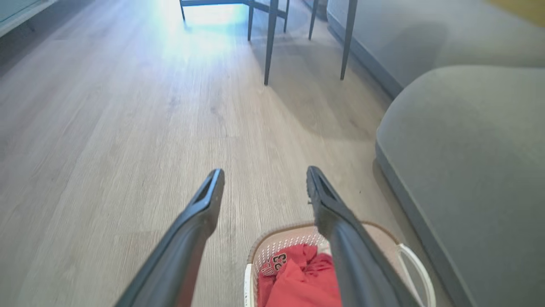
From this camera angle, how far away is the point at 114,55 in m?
1.083

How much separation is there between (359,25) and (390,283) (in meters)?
1.301

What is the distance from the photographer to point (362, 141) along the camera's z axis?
2.515 ft

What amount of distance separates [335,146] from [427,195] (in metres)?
0.335

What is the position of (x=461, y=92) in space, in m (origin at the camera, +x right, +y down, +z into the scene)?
(0.387, -0.109, 0.409)

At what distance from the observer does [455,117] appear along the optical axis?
394 mm

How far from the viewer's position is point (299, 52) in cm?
120.0

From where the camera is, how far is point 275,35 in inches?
52.61

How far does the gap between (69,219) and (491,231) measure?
92.8 centimetres

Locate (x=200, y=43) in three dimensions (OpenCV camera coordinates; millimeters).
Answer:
(-419, -608, 1221)

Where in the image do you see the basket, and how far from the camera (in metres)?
[273, 241], 0.403 metres

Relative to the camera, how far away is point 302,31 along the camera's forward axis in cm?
141.0

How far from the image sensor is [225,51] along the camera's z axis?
1165mm

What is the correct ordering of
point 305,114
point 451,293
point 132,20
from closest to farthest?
point 451,293 < point 305,114 < point 132,20

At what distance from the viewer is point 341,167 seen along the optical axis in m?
0.684

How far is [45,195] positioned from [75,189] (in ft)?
0.263

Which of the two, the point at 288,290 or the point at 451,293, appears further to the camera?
the point at 451,293

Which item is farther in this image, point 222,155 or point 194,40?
point 194,40
